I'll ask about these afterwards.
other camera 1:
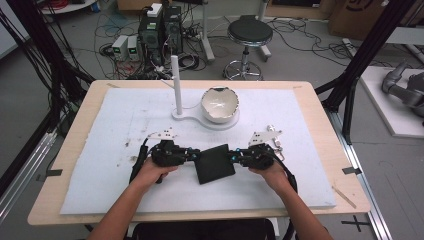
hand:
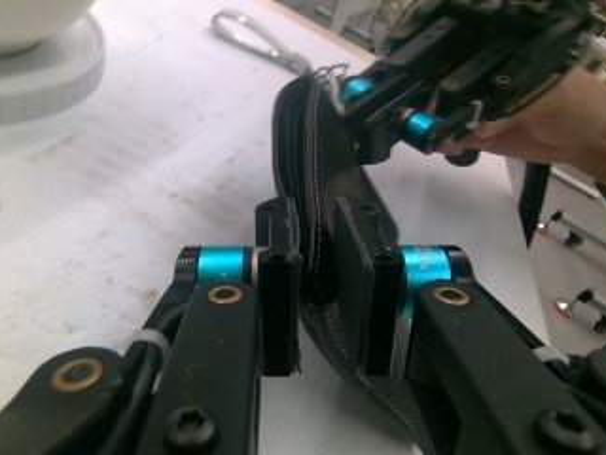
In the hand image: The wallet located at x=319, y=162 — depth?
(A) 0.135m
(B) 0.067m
(A) 0.135m
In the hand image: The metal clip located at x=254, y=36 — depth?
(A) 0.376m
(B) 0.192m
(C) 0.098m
(A) 0.376m
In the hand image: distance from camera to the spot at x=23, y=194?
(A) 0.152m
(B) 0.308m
(A) 0.152m
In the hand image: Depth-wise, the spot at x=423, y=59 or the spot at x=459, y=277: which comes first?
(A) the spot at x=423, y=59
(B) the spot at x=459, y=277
(B) the spot at x=459, y=277
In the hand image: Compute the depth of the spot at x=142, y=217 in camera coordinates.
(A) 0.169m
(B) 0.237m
(A) 0.169m
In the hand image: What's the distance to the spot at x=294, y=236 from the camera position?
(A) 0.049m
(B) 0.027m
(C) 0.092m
(C) 0.092m
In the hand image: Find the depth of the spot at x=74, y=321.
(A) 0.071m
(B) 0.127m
(B) 0.127m
